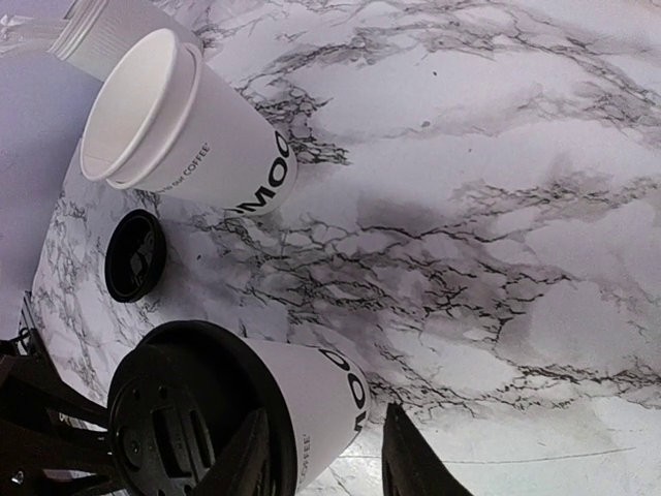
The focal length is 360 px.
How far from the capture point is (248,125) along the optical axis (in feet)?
0.63

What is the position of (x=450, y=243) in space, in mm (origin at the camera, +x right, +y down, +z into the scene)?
(70, -1, 187)

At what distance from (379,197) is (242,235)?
10.8 centimetres

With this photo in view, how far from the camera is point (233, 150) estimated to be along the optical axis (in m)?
0.18

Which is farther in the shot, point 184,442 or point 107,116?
point 107,116

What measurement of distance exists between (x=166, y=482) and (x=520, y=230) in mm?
195

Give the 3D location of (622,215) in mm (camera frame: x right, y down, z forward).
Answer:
(157, -15, 140)

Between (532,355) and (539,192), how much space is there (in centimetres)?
8.6

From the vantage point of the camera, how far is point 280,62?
0.28 metres

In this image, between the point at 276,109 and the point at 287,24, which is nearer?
the point at 276,109

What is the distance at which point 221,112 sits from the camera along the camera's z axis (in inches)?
6.65

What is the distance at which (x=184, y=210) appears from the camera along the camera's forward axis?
30.4cm

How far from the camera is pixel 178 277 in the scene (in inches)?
11.43

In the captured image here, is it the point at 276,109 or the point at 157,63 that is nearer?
the point at 157,63

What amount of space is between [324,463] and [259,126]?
18.0cm

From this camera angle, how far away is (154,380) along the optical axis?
10.2cm

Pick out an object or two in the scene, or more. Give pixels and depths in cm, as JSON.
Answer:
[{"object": "nested cups", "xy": [176, 119], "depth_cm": 14.5}, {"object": "loose lid", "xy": [134, 254], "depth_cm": 32.1}]

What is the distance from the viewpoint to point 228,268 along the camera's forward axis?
0.26 metres
